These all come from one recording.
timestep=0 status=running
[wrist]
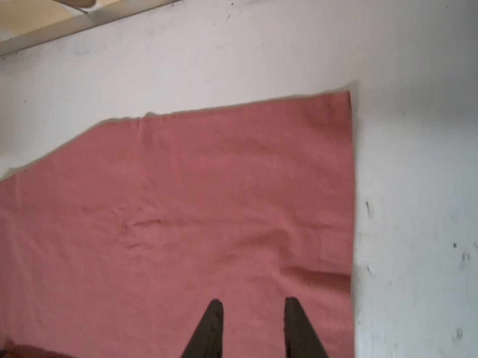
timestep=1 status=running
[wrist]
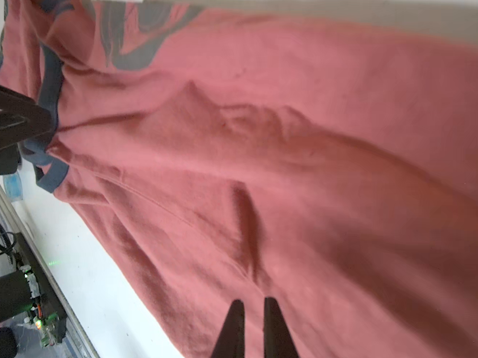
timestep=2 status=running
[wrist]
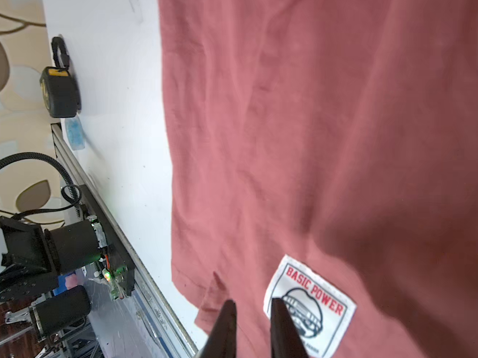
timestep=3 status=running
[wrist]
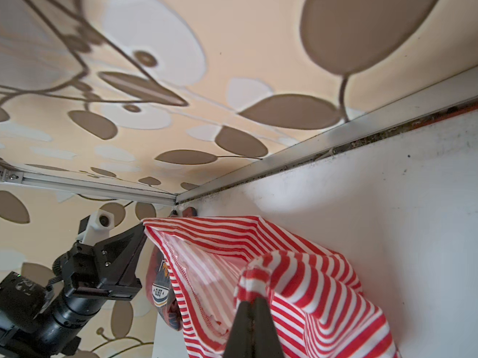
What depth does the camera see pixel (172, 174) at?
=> 52.9 cm
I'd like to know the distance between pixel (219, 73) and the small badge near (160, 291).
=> 50.5 cm
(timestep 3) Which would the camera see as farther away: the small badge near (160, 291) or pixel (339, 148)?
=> the small badge near (160, 291)
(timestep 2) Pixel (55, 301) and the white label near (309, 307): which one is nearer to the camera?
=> the white label near (309, 307)
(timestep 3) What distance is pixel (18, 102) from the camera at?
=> 26.8 cm
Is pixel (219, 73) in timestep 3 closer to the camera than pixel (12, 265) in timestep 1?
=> yes
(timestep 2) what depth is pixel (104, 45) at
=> 25.7 cm
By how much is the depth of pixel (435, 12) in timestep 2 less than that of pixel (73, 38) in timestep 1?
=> 12.0 cm
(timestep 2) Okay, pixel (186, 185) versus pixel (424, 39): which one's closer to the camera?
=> pixel (424, 39)
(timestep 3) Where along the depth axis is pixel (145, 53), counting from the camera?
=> 17.7 cm
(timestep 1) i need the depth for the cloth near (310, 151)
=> 9.5 cm
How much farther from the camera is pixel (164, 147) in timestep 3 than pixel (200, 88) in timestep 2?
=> 22.2 cm
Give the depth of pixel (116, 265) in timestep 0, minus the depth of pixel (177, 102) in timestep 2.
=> 11.7 cm
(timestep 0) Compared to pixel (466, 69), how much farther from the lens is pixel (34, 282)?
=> 18.4 cm
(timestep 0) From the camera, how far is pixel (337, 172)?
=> 18.2 cm
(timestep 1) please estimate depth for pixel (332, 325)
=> 10.8 cm
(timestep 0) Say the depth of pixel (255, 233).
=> 20.9 cm
